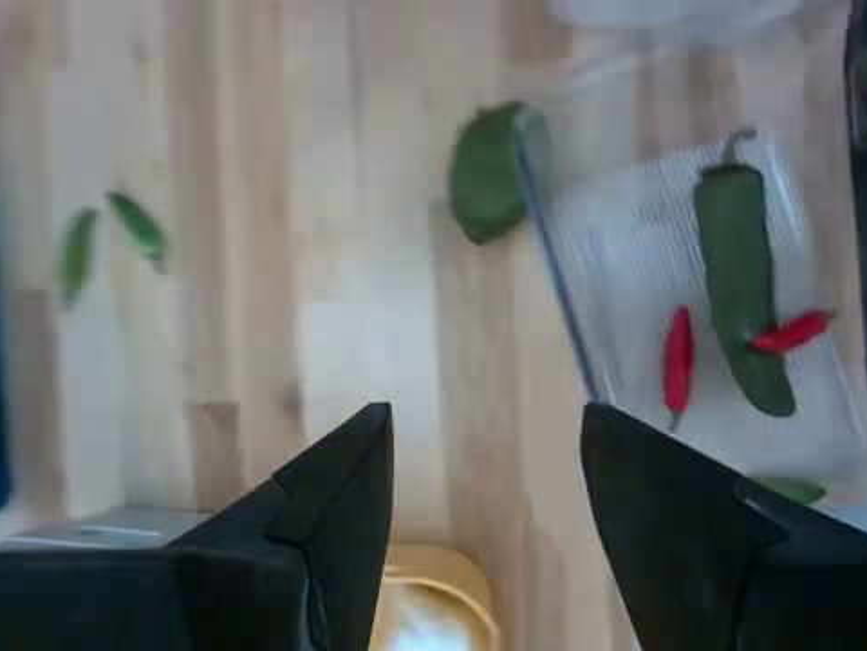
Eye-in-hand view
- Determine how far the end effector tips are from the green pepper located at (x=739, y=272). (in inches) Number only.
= 9.2
